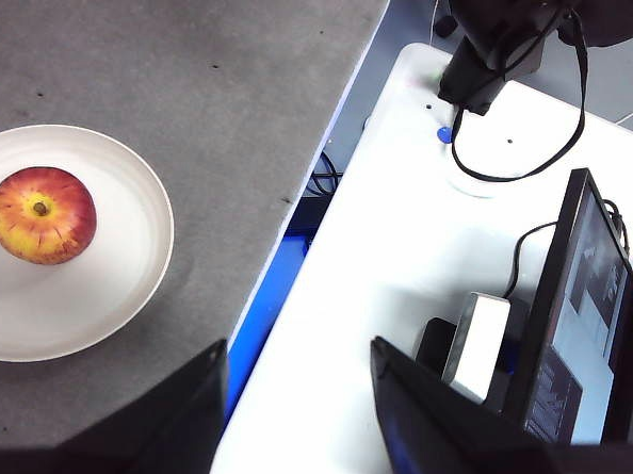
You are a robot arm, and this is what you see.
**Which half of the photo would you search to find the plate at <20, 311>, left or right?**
left

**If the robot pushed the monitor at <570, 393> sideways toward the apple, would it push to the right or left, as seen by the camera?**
left

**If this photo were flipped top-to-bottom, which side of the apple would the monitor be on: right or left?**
right

